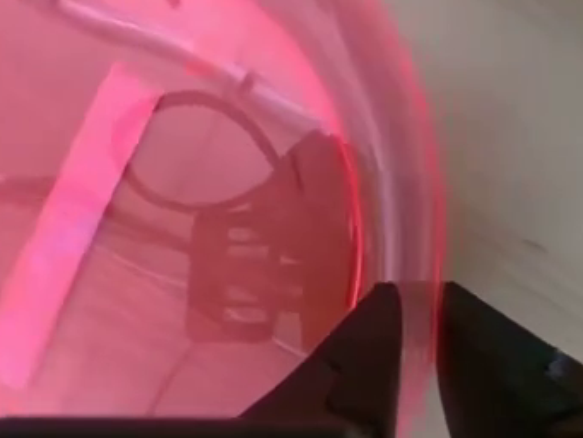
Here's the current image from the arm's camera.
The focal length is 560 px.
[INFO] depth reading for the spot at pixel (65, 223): 127 mm.
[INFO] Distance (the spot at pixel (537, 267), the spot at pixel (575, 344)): 17 mm.
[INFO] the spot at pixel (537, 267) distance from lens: 103 mm.
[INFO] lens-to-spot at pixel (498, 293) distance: 105 mm.
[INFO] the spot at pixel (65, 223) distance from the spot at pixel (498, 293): 93 mm.
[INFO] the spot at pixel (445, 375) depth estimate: 92 mm.
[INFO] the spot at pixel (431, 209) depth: 107 mm.
